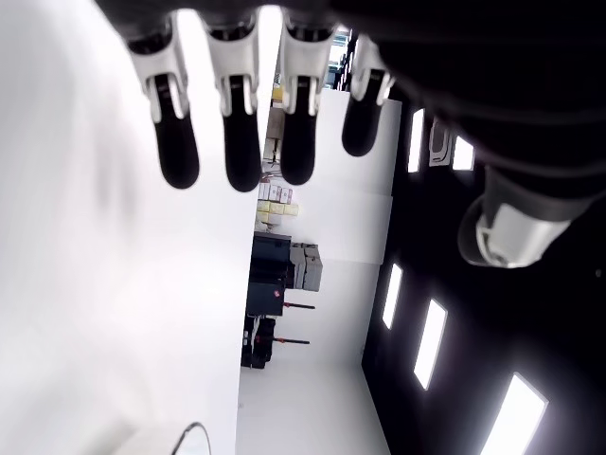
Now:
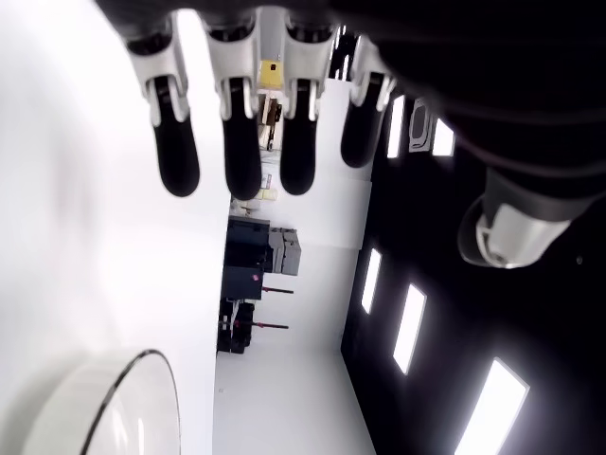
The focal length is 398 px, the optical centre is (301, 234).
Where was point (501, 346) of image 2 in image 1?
[521, 361]
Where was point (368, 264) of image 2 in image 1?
[389, 280]
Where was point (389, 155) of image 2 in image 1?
[409, 170]
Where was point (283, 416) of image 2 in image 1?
[303, 431]
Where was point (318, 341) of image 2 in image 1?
[339, 356]
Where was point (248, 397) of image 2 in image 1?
[268, 412]
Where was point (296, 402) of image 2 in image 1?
[317, 417]
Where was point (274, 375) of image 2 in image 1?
[294, 391]
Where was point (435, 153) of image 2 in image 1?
[455, 167]
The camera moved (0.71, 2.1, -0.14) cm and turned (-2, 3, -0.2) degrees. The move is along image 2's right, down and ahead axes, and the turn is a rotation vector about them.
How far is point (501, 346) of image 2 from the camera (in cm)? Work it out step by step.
Match in image 1: (521, 361)
Lens distortion: too large to triangulate
Depth ≈ 261.4 cm
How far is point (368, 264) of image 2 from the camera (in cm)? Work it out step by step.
Match in image 1: (389, 280)
Lens distortion: small
Corrected for the turn = (389, 280) rotated by (2, -3, 0.2) degrees = (367, 266)
Parallax in y = 266 − 264 = 2 px, too small to triangulate
Depth ≈ 473.5 cm
